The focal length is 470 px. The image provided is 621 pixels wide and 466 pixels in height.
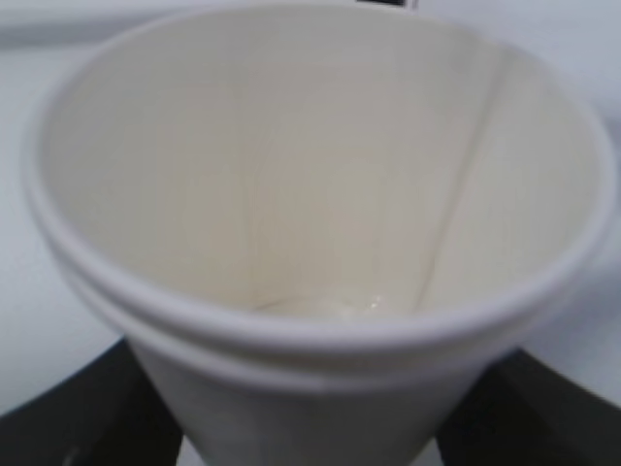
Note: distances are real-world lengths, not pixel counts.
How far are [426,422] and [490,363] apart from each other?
0.015 metres

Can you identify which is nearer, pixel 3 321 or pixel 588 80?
pixel 3 321

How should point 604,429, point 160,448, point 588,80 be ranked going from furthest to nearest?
point 588,80
point 160,448
point 604,429

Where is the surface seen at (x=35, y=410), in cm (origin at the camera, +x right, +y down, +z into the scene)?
(-4.0, 2.8, 6.8)

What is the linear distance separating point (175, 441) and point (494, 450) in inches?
2.38

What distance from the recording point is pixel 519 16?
408 mm

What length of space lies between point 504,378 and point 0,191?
230mm

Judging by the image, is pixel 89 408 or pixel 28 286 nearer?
pixel 89 408

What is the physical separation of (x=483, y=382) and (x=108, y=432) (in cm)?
5.8

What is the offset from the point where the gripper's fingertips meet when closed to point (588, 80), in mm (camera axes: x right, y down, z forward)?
(184, -115, 198)

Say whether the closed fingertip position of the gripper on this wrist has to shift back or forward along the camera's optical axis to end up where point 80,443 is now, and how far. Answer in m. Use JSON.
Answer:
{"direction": "back", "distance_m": 0.061}

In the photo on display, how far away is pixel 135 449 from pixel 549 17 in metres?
0.453

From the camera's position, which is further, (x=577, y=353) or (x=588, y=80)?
(x=588, y=80)

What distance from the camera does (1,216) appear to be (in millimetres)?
209

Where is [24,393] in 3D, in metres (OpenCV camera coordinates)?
(-0.087, 0.054, 0.146)

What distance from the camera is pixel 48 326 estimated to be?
16.4cm

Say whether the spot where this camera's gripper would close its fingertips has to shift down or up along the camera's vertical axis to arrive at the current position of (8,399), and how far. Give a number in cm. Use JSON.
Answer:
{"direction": "down", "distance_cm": 3.0}

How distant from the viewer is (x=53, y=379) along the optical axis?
14.9 centimetres

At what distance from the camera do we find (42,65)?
0.331 m

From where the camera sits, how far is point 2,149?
24.9 centimetres

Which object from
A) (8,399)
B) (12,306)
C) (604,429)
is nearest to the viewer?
(604,429)

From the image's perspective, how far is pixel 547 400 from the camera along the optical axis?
72mm

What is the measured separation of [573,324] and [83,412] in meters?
0.158

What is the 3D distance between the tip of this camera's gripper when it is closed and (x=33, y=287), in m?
0.117

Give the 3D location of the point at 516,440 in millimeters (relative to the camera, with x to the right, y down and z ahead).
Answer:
(29, 32, 69)

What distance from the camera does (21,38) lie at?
0.365m

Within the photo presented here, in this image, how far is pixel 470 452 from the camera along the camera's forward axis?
0.086 m
